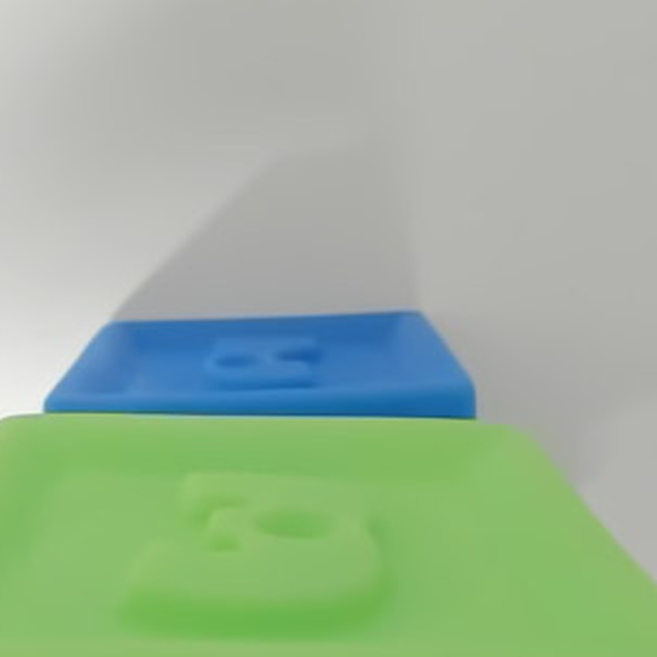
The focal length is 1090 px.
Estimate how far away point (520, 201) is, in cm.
17.7
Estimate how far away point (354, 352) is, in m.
0.160
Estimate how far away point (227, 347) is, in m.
0.162
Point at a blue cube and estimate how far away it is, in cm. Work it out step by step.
Pixel: (373, 362)
Edge pixels: (74, 365), (459, 365)
Apparent size = 459 - 74 = 385 px
Real size ≈ 5.4 cm
Depth = focal length × real size / apparent size = 1090 × 5.4 / 385 = 15.3 cm
